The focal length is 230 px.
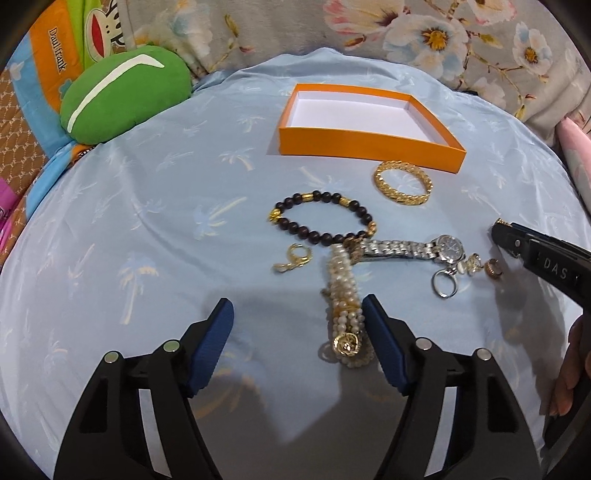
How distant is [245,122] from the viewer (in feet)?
0.93

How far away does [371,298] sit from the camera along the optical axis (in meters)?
0.11

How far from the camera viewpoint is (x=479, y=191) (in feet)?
0.62

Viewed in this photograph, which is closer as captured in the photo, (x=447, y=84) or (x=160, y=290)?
(x=160, y=290)

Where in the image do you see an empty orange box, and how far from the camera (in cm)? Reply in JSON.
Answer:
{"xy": [369, 146], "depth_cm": 20.9}

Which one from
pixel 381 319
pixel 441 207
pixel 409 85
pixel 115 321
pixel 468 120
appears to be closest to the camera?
pixel 381 319

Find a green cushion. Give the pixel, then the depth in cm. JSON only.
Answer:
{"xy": [125, 96], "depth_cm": 31.5}

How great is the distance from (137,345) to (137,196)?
0.16 m

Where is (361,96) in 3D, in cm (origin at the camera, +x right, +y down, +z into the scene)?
(11.7, -25.3, 33.2)

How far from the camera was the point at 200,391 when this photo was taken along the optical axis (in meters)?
0.09

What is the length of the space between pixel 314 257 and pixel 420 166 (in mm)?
171

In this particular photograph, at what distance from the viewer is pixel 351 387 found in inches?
3.71

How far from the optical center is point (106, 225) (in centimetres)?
17.1

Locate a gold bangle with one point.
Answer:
(402, 182)

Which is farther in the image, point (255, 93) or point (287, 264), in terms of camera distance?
point (255, 93)

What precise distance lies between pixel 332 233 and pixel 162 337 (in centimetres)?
13.1

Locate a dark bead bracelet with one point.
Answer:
(316, 195)

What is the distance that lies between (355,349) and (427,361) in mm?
43

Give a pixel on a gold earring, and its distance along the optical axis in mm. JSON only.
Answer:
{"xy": [293, 258], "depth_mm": 143}

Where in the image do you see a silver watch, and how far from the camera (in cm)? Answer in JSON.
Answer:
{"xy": [406, 249], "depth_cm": 13.8}

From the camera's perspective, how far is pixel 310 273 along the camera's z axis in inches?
5.41

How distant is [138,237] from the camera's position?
0.16 meters

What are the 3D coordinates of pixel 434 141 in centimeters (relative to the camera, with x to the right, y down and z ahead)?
(19.2, -13.6, 25.0)
